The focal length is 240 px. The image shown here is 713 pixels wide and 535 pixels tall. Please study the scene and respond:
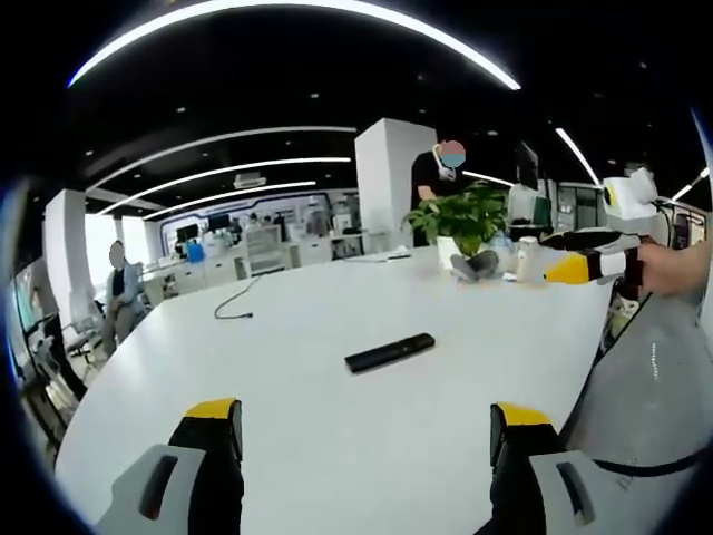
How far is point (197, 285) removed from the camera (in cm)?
211.2

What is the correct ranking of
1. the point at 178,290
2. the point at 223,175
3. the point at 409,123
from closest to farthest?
the point at 178,290 → the point at 409,123 → the point at 223,175

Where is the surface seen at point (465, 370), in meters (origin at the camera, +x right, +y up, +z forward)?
(0.137, -0.118, 0.306)

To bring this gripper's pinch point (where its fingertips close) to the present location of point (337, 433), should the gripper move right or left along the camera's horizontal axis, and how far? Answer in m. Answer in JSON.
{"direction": "left", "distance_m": 0.034}

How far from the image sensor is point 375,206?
352.1cm

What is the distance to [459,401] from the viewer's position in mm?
250

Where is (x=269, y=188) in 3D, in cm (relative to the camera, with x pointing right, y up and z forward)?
(-243.3, 240.1, 495.5)

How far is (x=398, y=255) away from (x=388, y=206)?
2328mm

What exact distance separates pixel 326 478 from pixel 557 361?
357mm

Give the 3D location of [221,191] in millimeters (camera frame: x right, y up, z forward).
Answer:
(-3604, 2359, 4525)

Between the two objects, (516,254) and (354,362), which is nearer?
(354,362)

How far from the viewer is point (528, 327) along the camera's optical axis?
38.8cm

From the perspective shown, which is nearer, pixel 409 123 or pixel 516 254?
pixel 516 254

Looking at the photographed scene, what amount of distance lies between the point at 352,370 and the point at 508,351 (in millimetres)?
252

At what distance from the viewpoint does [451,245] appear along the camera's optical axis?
31.13 inches

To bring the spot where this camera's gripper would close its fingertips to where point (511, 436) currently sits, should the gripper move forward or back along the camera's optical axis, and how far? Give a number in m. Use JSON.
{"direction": "back", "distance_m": 0.062}

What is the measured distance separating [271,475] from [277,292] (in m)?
0.663

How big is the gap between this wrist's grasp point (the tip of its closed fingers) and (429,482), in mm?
138

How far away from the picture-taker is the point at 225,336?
0.466m

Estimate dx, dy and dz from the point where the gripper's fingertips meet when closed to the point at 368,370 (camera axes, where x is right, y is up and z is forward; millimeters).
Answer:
(0, -70, 210)

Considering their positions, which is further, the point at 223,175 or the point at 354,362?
the point at 223,175

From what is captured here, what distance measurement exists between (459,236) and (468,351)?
504mm

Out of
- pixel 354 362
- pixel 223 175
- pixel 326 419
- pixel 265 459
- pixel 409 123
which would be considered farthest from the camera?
pixel 223 175

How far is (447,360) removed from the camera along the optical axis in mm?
337

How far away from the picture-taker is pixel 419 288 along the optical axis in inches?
26.99

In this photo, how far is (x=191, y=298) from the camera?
32.26 inches

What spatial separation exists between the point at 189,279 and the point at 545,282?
2.953m
